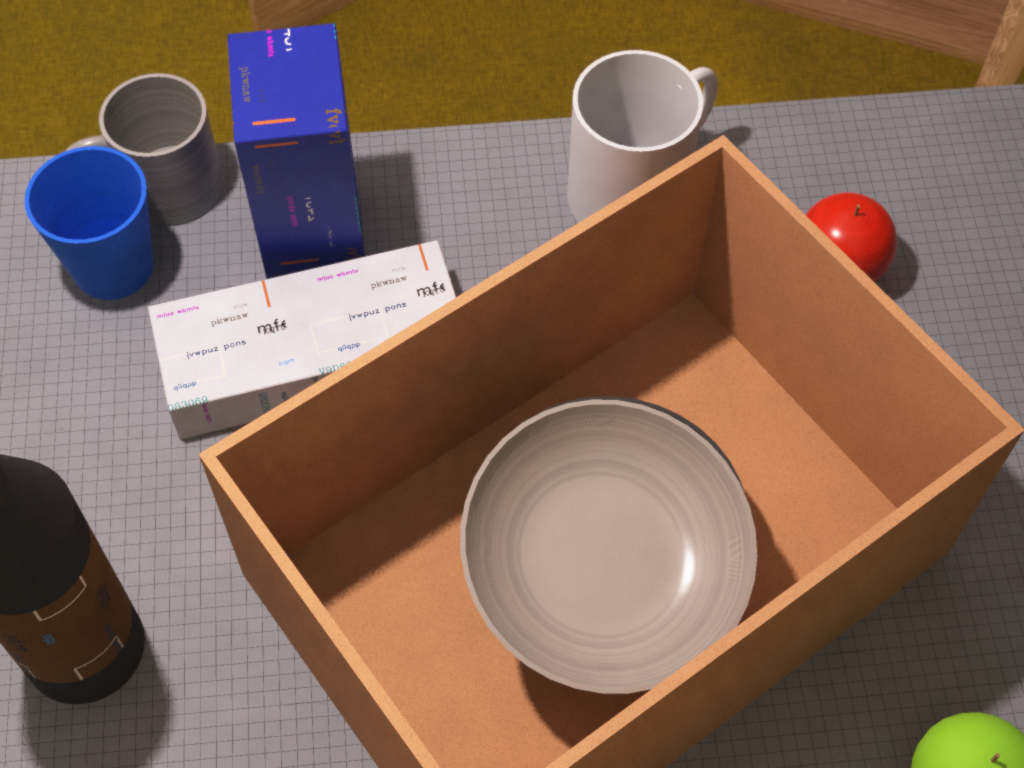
Verify: the bowl at column 607, row 545 has smaller depth from the camera than the cup at column 93, row 209. Answer yes or no.

Yes.

Report the depth value at point column 432, row 398. (in inches)

Point column 432, row 398 has a depth from the camera of 38.3in.

How far away does the mug at column 159, row 127 sit from the point where this was shot? (in inches)

The mug at column 159, row 127 sits 45.4in from the camera.

